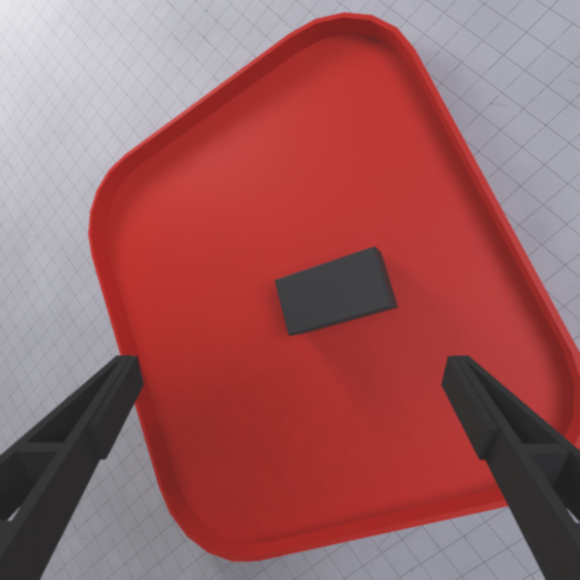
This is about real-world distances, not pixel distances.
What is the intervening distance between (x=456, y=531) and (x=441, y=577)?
0.03m

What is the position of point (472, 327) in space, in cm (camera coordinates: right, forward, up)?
(10.0, 21.0, -2.1)

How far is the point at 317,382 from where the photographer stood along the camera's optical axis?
0.793 ft

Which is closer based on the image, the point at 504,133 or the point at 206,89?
the point at 504,133

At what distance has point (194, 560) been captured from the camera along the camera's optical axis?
0.27 metres

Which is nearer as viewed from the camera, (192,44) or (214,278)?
(214,278)

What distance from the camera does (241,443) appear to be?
0.851ft

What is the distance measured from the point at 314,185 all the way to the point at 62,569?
36.8 cm

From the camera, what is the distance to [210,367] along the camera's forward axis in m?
0.27

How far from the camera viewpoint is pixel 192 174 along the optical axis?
28.6cm

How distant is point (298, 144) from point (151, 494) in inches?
10.81

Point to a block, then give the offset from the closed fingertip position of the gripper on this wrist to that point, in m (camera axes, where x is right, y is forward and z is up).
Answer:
[336,292], offset (0.025, 0.116, 0.019)

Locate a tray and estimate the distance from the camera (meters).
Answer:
(344, 393), 0.235 meters

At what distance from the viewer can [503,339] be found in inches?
8.04

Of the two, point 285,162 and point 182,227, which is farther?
point 182,227

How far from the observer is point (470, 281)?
21.2 centimetres

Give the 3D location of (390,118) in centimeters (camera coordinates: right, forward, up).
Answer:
(6.1, 23.3, 10.3)

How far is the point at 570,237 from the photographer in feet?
0.65

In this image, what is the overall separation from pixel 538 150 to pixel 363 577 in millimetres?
261
